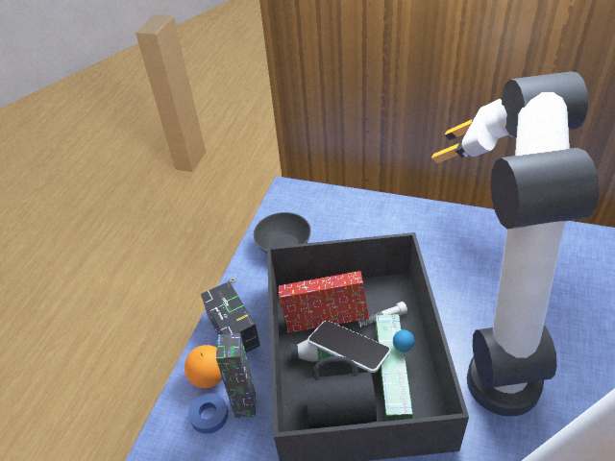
depth of the spot at pixel 506,344
Answer:
about 93.3 centimetres
Depth estimate for the bolt at pixel 390,311, please.
Answer:
about 116.2 centimetres
Please report the distance between the lens and the box at pixel 393,372.
Answer:
about 104.6 centimetres
Distance of the mug at pixel 340,397 from the lens?
Answer:
about 97.2 centimetres
Camera-to-spot at pixel 222,349 range?
Answer:
about 92.1 centimetres
